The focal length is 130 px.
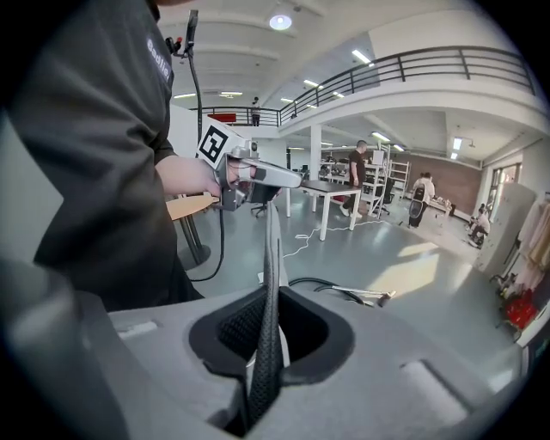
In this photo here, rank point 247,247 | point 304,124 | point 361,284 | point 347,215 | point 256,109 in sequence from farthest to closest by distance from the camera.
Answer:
point 256,109
point 304,124
point 347,215
point 247,247
point 361,284

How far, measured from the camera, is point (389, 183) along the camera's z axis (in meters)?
3.152

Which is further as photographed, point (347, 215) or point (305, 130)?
point (305, 130)

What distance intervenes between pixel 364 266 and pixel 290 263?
887 millimetres

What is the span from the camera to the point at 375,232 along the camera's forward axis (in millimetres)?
2002

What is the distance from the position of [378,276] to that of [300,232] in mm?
1297

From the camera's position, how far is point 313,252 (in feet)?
5.379

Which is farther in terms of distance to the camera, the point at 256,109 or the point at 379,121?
the point at 256,109

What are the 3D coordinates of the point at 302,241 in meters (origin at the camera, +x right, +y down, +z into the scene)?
(0.377, 0.305, 1.898)

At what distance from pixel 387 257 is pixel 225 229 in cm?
261.5

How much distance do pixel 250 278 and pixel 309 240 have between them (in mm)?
1044

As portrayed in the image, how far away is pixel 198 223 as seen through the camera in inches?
103.92

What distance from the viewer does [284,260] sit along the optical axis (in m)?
1.520

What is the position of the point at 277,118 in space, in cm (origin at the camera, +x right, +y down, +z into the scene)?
(1.6, -436.8, 468.5)

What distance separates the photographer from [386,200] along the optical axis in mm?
3195

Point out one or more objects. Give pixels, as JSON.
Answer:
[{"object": "bag", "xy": [271, 284]}]

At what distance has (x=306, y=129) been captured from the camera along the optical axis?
3.878 metres

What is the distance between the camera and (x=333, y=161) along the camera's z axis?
3.278 meters
